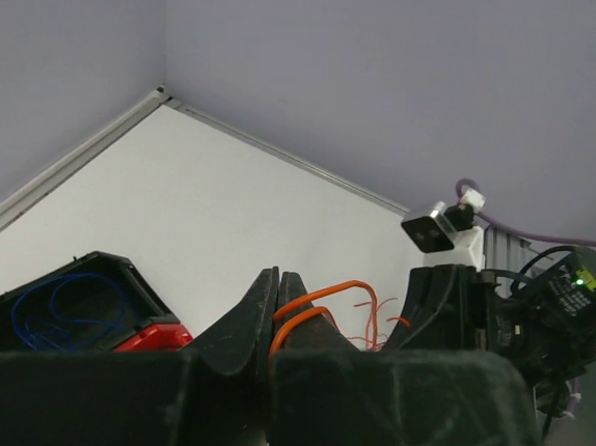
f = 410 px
In the depth comparison of the spot at (109, 160) and the spot at (279, 102), the closer one is the spot at (109, 160).
The vector from the spot at (109, 160) to the spot at (378, 128) has a length of 0.48 m.
From the viewpoint of this photo, the spot at (485, 275) is 0.32 m away.
The vector from the spot at (190, 183) to the spot at (587, 442) has a length of 0.73 m.
The scene depth at the spot at (378, 128) is 0.77 m.
Comparing the spot at (586, 318) with the spot at (190, 183), the nearer to the camera is the spot at (586, 318).
A straight line from the spot at (586, 318) to the spot at (279, 102) would be 0.63 m long.
